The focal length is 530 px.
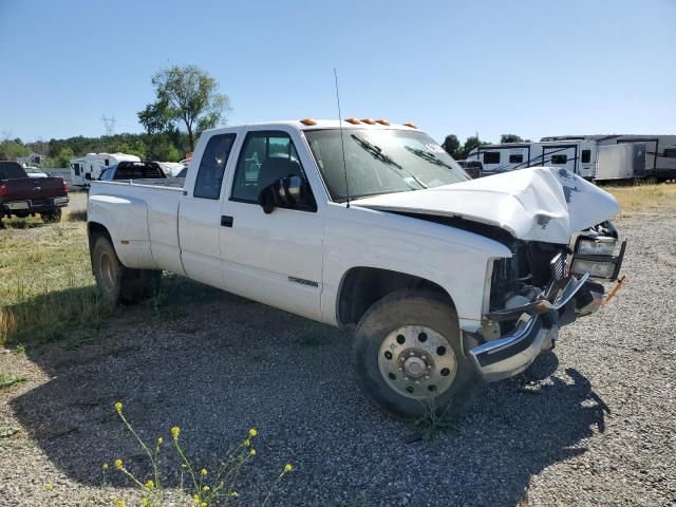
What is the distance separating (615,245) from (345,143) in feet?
7.16

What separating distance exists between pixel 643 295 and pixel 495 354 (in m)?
4.61

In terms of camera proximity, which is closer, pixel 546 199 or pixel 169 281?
pixel 546 199

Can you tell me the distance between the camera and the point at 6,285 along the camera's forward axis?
24.4ft

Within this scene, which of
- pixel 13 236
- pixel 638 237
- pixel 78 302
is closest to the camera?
pixel 78 302

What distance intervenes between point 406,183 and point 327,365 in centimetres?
167

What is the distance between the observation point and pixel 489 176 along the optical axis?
4289 mm

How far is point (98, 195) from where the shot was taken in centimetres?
622

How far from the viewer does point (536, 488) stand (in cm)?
286

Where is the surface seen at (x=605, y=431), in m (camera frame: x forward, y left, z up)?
(3.41, -1.73, -1.15)

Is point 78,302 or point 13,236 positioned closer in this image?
point 78,302

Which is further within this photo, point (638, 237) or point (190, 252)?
point (638, 237)

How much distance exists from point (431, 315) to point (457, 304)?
0.70 ft

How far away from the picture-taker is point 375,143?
440 cm

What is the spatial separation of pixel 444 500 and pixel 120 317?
174 inches

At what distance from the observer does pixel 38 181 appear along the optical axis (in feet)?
49.4

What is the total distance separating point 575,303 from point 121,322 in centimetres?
454

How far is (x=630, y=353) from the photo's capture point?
15.3ft

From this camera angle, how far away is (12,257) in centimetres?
1000

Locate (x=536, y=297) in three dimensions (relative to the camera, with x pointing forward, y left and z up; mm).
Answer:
(3195, -1197, -265)

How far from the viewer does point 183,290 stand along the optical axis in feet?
22.7

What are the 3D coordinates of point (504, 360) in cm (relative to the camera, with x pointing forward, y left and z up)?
(295, -93, -60)

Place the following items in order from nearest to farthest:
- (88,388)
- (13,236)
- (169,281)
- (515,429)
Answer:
1. (515,429)
2. (88,388)
3. (169,281)
4. (13,236)
